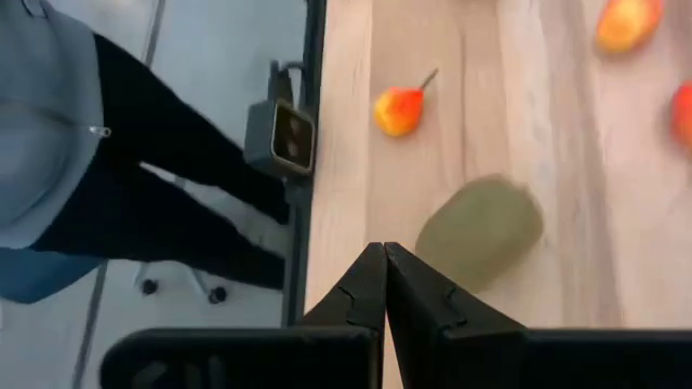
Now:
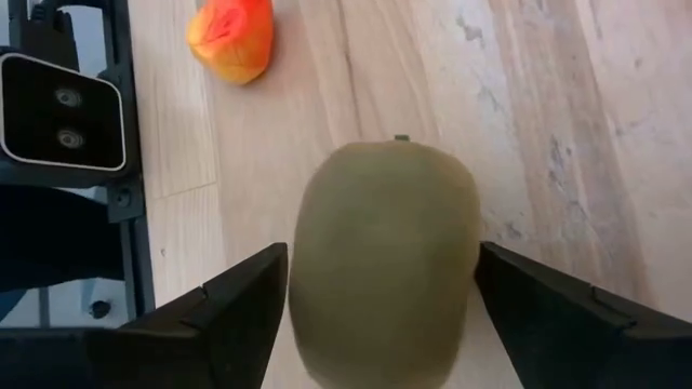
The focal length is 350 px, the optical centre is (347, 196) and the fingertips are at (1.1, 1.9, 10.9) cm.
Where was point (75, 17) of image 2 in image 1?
[292, 76]
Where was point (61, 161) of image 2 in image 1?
[289, 160]
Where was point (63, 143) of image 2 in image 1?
[289, 150]
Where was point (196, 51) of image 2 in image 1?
[380, 116]
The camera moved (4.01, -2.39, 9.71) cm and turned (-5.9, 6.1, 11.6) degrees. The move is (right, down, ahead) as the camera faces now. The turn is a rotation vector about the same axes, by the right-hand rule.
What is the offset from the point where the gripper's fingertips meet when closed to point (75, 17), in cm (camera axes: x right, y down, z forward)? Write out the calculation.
Same point in image 1: (292, 76)
Lens distortion: small
With the camera's turn undone = (292, 76) rotated by (5.9, -6.1, -11.6) degrees = (221, 49)
Parallax in x = 221 − 75 = 146 px
Pixels from centre = 221 − 347 = -126 px
Depth = (focal length × move right − pixels from centre × move ahead) / parallax = (350 × 4.01 − (-126) × 9.71) / 146 = (1403.5 − (-1223.46)) / 146 = 2626.96 / 146 = 18.0 cm
Right of the camera ≈ -14.2 cm
Down from the camera ≈ -9.4 cm
Offset = (right, down, depth) − fingertips = (-14.2, -9.4, 18.0) − (1.1, 1.9, 10.9) = (-15.3, -11.3, 7.1) cm
Between the fingers? no
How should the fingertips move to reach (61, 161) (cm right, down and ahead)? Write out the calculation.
Same point in image 1: (289, 160)
Lens distortion: small
With the camera's turn undone = (289, 160) rotated by (5.9, -6.1, -11.6) degrees = (239, 139)
Parallax in x = 239 − 61 = 178 px
Pixels from centre = 239 − 347 = -108 px
Depth = (focal length × move right − pixels from centre × move ahead) / parallax = (350 × 4.01 − (-108) × 9.71) / 178 = (1403.5 − (-1048.68)) / 178 = 2452.18 / 178 = 13.8 cm
Right of the camera ≈ -11.5 cm
Down from the camera ≈ -1.4 cm
Offset = (right, down, depth) − fingertips = (-11.5, -1.4, 13.8) − (1.1, 1.9, 10.9) = (-12.6, -3.3, 2.9) cm
Between the fingers? no
